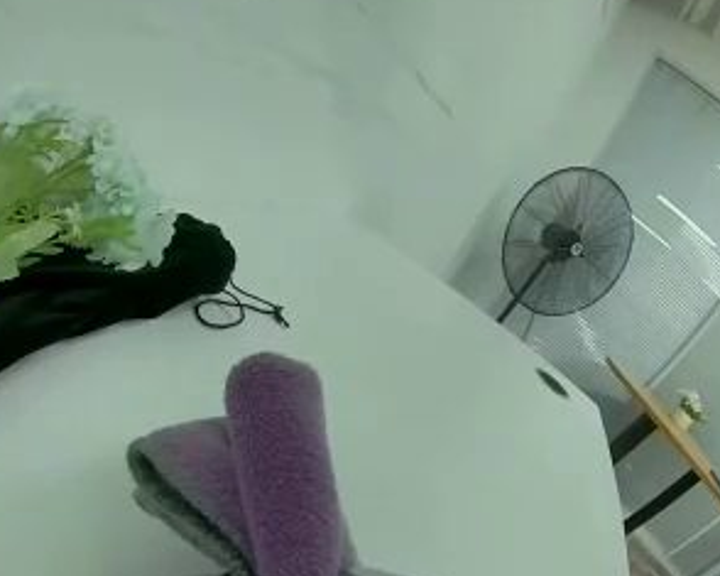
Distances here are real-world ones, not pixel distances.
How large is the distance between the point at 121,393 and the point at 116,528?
2.77 inches

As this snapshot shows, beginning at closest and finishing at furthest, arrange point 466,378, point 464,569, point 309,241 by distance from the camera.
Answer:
point 464,569 < point 466,378 < point 309,241

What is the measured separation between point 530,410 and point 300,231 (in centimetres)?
37.5

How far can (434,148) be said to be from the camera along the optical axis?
3.084ft

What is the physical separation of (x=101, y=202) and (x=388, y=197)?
2.480 feet

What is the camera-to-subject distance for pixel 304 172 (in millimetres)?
600

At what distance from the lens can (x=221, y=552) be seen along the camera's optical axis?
7.2cm

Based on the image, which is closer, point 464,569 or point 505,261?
point 464,569

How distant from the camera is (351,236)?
0.66m

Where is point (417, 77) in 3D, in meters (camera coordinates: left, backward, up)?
(-0.116, -0.705, 0.399)

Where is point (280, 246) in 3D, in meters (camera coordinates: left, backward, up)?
(0.091, -0.436, 0.051)

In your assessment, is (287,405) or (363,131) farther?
(363,131)

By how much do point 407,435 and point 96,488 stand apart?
0.624 ft

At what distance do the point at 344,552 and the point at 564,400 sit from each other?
542mm

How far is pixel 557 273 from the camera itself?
1955 mm

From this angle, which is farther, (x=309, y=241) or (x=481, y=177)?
(x=481, y=177)

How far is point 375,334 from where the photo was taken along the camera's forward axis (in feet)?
1.15

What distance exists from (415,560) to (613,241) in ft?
6.95

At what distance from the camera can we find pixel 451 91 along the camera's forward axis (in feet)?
2.78

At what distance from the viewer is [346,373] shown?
262 millimetres

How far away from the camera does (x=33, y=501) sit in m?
0.08

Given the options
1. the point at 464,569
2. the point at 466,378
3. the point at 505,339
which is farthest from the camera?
the point at 505,339

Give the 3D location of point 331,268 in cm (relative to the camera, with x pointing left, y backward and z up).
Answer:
(3.3, -45.5, 2.4)
